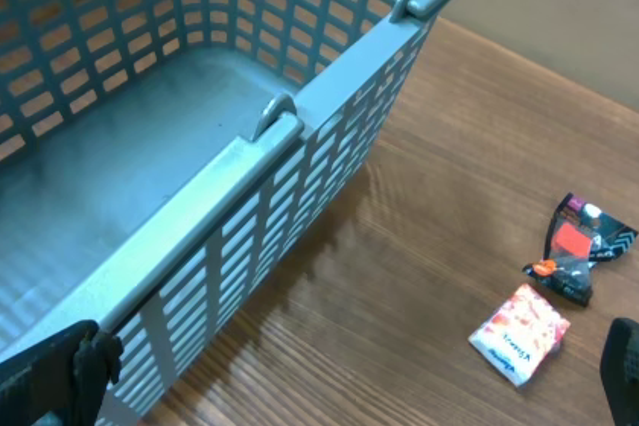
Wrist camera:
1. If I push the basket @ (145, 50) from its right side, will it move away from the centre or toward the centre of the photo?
away from the centre
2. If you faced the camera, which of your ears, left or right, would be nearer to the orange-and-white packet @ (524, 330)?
left
